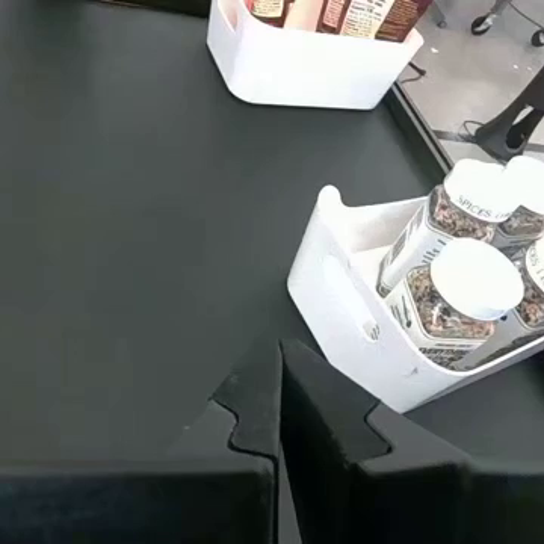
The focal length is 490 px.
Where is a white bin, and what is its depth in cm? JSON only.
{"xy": [284, 67], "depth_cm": 46.0}
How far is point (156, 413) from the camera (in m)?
0.276
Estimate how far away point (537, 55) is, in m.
3.107
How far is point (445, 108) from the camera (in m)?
2.357
